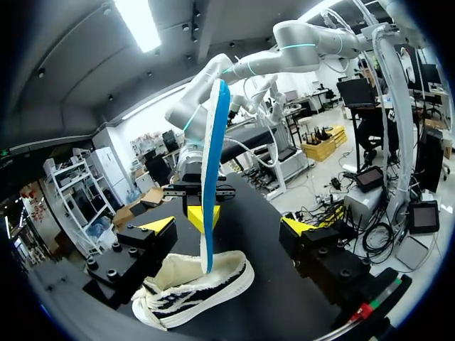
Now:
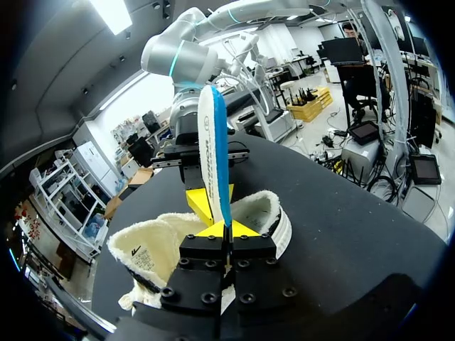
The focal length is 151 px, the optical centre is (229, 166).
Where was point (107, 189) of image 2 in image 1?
[118, 196]
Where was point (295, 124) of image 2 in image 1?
[307, 163]
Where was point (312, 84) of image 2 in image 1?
[329, 120]
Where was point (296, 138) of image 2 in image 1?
[306, 178]
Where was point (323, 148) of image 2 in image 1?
[329, 190]
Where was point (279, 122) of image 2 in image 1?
[290, 161]
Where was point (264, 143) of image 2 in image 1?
[257, 200]
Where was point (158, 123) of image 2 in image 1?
[177, 143]
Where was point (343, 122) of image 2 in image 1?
[354, 163]
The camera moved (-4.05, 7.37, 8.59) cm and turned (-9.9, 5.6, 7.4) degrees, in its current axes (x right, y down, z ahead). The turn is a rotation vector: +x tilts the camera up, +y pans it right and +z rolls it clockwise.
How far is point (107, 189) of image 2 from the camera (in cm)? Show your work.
In image 1: (118, 196)
Lens distortion: too large to triangulate
Depth by eye ≈ 295.8 cm
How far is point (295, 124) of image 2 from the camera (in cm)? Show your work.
In image 1: (307, 163)
Lens distortion: too large to triangulate
Depth by eye ≈ 176.3 cm
